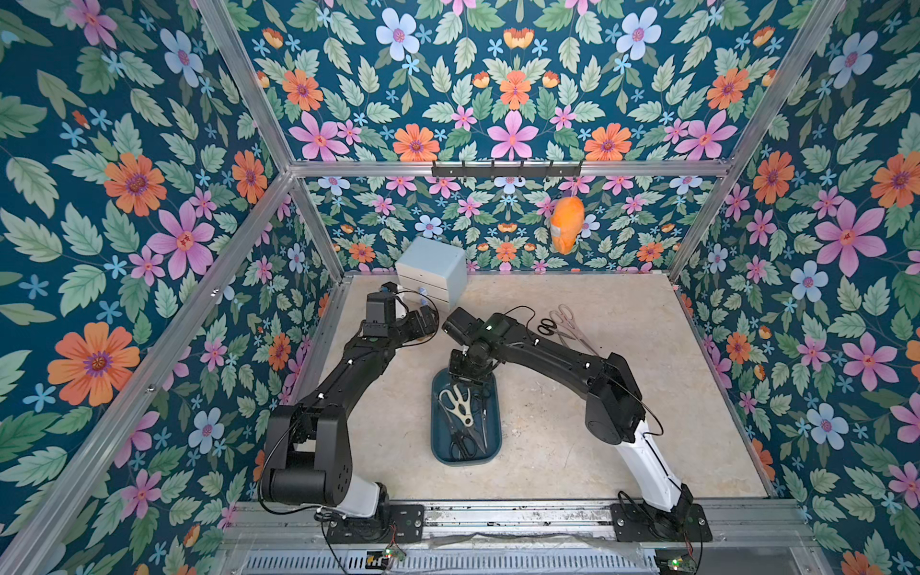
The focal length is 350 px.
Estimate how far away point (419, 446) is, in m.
0.86
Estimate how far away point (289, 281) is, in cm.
99.8
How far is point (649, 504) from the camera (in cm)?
65.6
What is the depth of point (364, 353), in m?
0.62
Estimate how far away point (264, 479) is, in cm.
43.9
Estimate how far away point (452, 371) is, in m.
0.78
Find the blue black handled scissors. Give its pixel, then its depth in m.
(458, 447), 0.846 m
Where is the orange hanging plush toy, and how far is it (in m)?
(567, 224), 0.988 m
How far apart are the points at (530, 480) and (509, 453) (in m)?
0.08
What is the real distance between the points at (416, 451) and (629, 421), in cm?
52.3
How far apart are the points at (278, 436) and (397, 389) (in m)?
0.53
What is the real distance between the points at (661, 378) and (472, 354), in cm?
57.8
